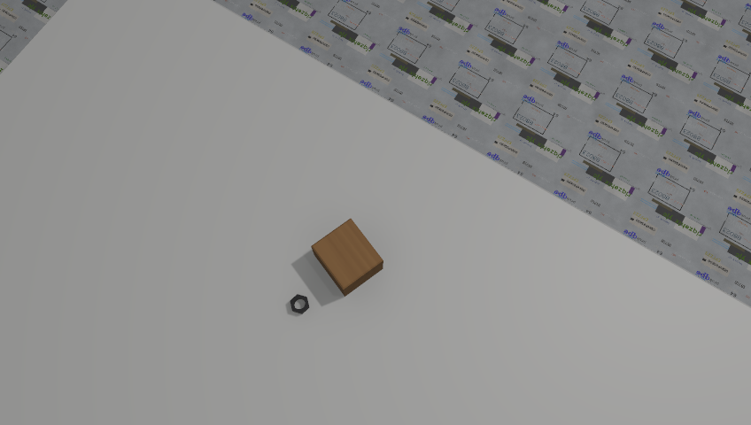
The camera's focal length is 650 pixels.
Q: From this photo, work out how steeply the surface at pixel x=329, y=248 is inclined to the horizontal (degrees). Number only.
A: 0
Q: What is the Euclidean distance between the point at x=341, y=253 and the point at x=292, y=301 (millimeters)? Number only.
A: 54
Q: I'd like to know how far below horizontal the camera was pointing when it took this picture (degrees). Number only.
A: 73
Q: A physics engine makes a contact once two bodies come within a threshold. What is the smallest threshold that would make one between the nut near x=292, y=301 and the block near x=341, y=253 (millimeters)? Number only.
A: 24
